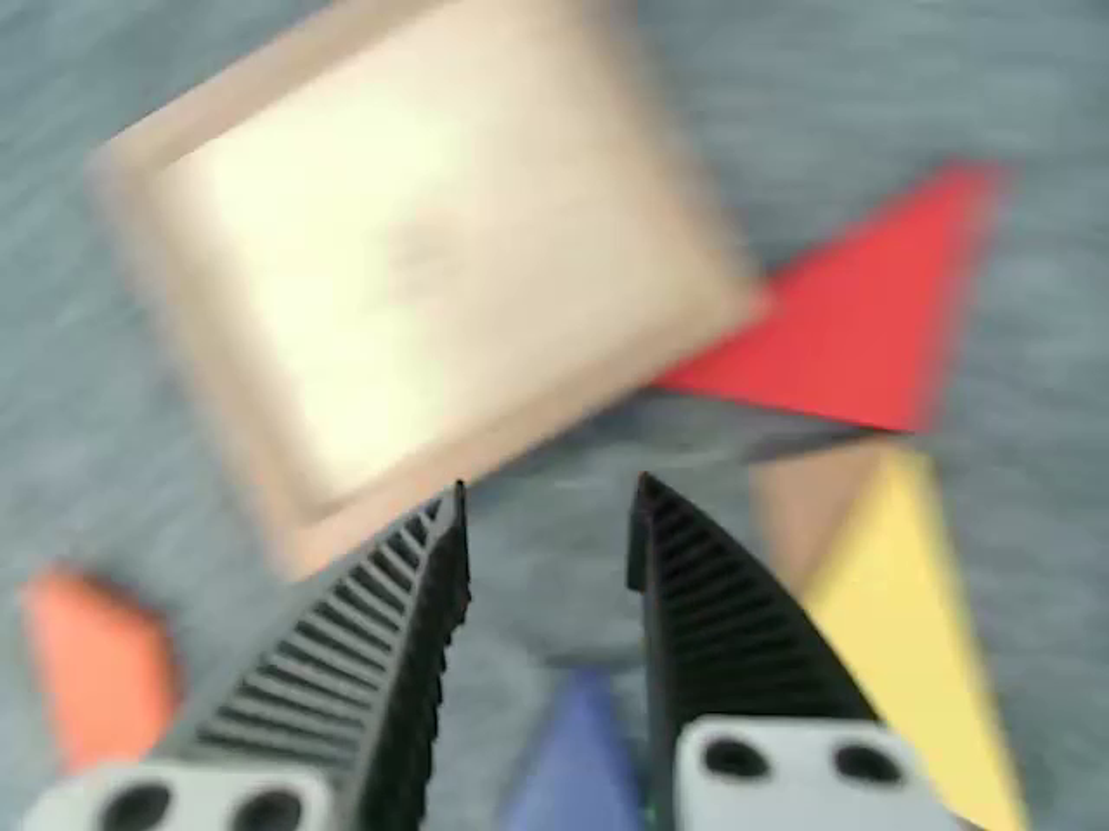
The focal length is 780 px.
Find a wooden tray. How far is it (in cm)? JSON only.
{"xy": [425, 229], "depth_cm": 20.0}
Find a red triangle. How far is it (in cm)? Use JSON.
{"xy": [849, 347], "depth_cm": 18.7}
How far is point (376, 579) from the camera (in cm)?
10.2
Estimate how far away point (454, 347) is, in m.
0.20
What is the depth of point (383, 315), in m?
0.20
